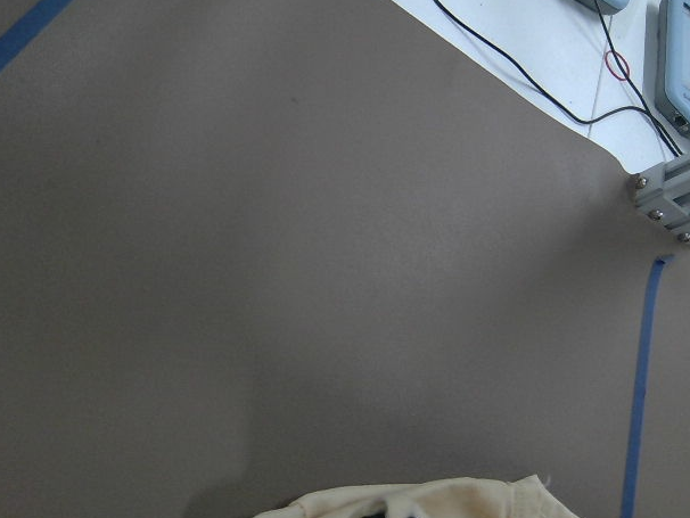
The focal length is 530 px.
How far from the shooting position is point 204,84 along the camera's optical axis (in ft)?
0.907

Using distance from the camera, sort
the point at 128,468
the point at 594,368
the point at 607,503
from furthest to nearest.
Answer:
the point at 594,368
the point at 607,503
the point at 128,468

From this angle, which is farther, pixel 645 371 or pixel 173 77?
pixel 645 371

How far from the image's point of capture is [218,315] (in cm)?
24.1

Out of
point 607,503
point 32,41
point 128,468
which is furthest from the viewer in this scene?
point 607,503

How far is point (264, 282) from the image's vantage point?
0.839 ft

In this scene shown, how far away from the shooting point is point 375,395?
261 mm

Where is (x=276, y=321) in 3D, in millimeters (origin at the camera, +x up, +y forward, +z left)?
(-30, 252, 33)

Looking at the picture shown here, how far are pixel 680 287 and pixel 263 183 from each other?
0.317 meters

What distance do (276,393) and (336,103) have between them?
0.168m

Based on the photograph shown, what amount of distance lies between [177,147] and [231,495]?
0.161 m

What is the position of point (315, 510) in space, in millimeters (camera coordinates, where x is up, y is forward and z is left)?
(-109, 228, 13)

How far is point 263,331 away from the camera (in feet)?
0.813

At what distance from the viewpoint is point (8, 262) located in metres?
0.214

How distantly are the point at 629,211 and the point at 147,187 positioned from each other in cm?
33.3

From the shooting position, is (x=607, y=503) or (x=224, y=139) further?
(x=607, y=503)

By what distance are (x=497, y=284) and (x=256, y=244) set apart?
0.482 feet

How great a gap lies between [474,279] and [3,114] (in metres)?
0.248

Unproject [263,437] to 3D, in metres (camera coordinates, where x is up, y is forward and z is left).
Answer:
(-0.079, 0.232, 0.036)

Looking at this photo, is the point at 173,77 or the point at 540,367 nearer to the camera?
the point at 173,77

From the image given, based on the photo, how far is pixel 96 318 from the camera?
22.0 cm

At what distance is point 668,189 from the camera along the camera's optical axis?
36.5 cm

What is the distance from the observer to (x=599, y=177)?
0.386m
